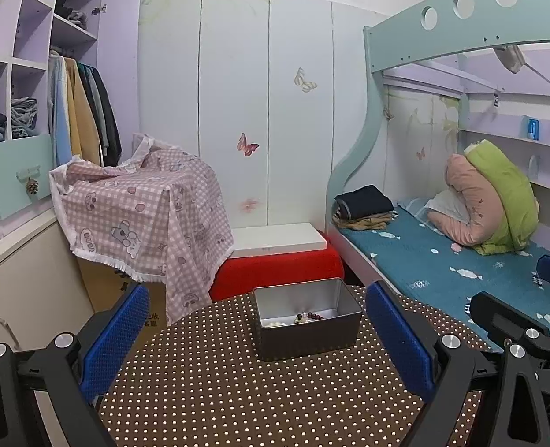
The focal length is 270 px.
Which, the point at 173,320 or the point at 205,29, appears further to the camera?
the point at 205,29

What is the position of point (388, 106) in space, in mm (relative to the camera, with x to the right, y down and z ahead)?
(758, -756, 1577)

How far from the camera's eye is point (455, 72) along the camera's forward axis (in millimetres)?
1149

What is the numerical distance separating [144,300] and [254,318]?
0.361m

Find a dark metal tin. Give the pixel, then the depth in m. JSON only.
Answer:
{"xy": [307, 336], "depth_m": 0.344}

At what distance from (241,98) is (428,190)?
1511 millimetres

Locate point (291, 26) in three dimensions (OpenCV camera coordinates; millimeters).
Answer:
(115, -1166, 1314)

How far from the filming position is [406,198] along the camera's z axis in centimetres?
184.4

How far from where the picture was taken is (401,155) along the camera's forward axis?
1.716m

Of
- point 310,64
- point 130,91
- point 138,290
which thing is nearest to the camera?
point 138,290

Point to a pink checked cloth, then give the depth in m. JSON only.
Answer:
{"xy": [144, 221], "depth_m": 0.786}

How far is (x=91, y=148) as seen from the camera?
3.177 ft

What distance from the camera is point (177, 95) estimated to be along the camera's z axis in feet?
4.423

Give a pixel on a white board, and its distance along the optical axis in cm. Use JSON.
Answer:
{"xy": [279, 240], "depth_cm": 150.2}

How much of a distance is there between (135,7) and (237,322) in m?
1.674

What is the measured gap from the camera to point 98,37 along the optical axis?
3.365 ft

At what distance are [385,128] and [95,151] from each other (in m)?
1.694

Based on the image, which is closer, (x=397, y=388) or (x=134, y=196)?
(x=397, y=388)

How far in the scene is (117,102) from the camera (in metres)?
1.214

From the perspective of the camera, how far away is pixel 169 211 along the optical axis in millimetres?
799
